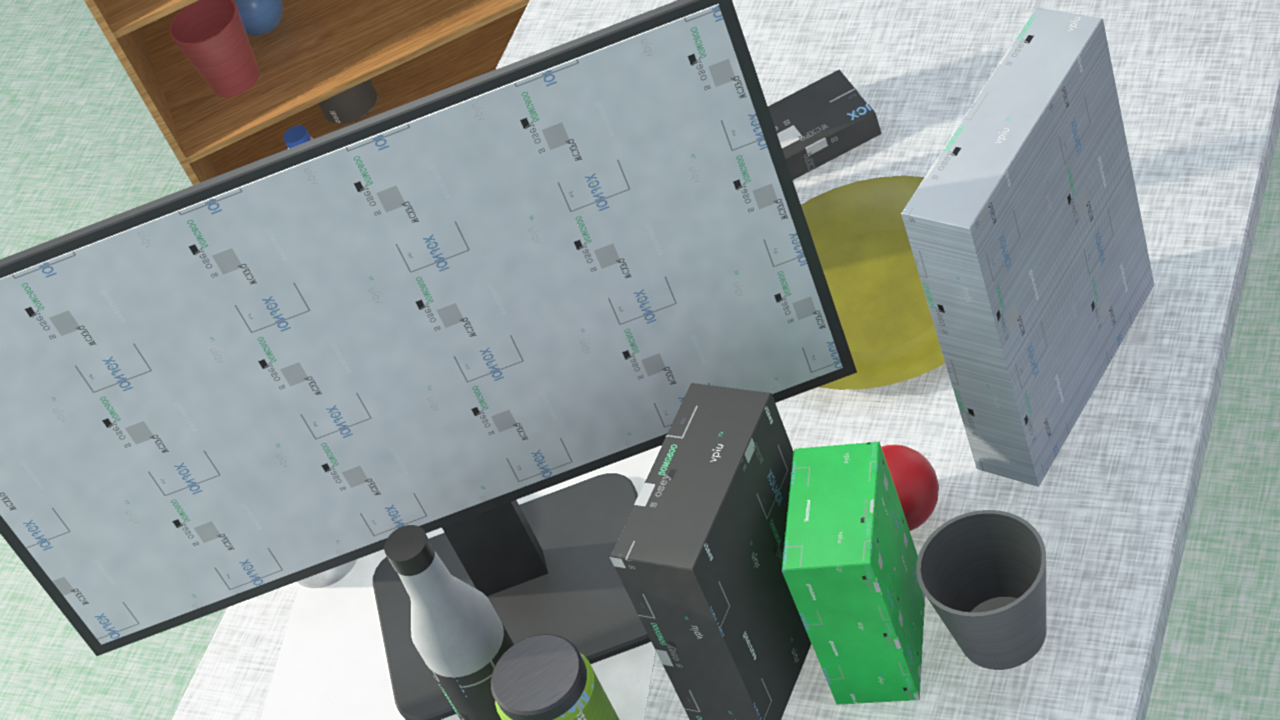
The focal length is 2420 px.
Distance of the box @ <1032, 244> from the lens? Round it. 168 cm
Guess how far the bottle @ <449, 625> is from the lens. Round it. 165 cm
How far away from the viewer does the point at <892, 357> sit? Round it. 190 cm
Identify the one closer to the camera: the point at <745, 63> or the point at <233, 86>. the point at <745, 63>
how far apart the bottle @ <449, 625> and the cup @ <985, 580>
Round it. 38 cm
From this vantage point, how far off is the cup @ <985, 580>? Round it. 172 cm
